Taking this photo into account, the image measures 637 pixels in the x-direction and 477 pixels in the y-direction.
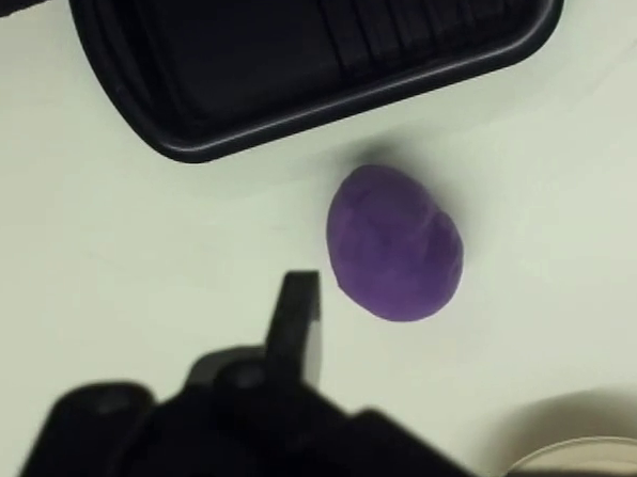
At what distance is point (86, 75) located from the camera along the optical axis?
46.9 cm

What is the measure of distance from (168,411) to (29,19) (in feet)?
1.337

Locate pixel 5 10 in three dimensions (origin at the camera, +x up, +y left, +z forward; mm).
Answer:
(134, 182, 467)

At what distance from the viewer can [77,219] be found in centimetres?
50.3

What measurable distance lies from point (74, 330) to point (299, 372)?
1.441 ft

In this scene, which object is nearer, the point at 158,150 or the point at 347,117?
the point at 347,117

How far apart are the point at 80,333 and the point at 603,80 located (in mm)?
363

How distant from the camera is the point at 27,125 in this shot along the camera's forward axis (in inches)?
19.31

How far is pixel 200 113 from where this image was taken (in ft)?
1.483

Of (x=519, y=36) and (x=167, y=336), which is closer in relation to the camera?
(x=519, y=36)

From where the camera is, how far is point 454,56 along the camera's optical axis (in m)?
0.381

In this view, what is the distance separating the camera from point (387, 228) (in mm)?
394

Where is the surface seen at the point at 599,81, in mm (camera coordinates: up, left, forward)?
(81, -145, 393)

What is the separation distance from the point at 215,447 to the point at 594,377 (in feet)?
1.251

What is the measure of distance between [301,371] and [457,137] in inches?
12.40

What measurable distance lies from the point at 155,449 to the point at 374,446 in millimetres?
34

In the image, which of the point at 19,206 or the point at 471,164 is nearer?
the point at 471,164

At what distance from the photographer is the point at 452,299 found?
455 millimetres

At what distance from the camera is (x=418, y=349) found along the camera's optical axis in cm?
47.1

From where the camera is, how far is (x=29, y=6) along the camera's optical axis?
18.22 inches

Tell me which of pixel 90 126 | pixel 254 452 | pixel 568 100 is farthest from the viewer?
pixel 90 126

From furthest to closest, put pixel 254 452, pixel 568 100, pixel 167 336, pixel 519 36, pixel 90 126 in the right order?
pixel 167 336
pixel 90 126
pixel 568 100
pixel 519 36
pixel 254 452

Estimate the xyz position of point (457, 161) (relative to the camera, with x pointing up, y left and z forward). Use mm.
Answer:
(43, -77, 426)
